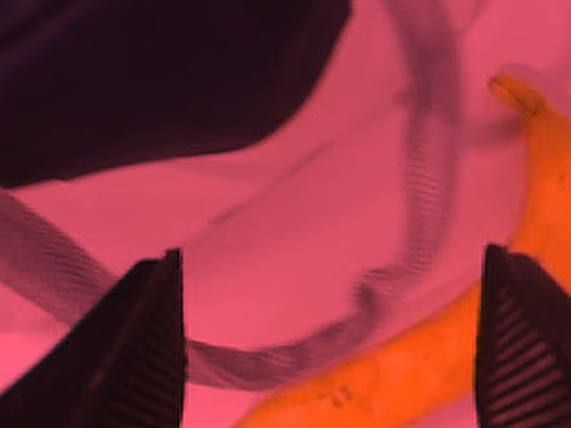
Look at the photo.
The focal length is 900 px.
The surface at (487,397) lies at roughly 11.5 cm from the camera.
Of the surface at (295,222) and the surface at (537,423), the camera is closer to the surface at (537,423).
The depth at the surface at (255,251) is 37.3 cm.
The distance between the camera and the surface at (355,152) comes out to 37.3 cm.
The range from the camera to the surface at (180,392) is 12.0 cm.
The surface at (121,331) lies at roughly 9.7 cm from the camera.
